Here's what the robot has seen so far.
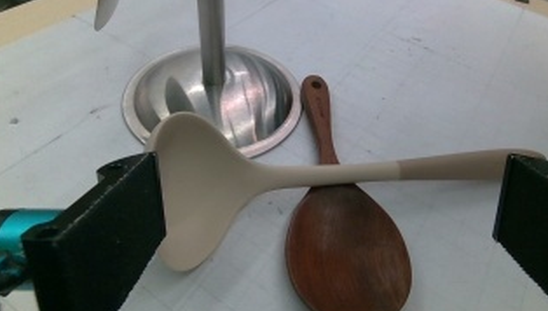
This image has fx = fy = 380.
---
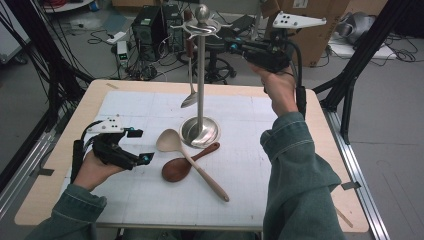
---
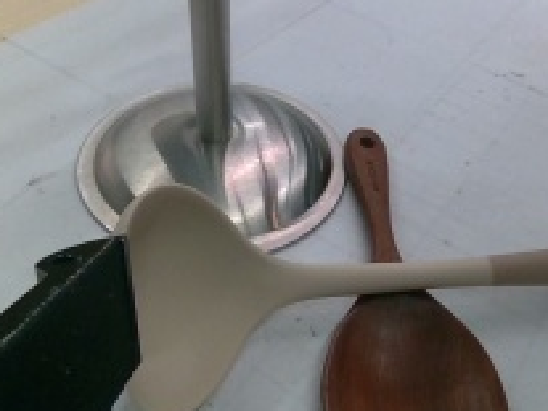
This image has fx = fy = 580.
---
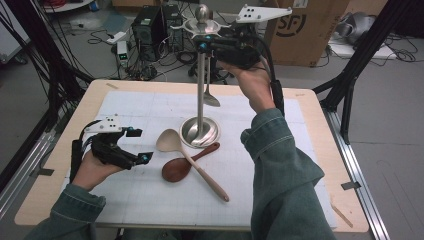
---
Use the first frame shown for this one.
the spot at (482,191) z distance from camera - 281 millimetres
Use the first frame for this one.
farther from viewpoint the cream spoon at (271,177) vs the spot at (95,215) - the cream spoon at (271,177)
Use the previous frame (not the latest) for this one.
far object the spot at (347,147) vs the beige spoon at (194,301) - the spot at (347,147)
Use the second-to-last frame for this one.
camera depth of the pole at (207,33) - 272 millimetres
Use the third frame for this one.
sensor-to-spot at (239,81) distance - 390 millimetres
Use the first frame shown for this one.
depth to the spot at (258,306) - 217 millimetres
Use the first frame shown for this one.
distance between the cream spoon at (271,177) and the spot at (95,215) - 181 millimetres
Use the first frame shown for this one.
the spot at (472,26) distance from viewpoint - 444 millimetres
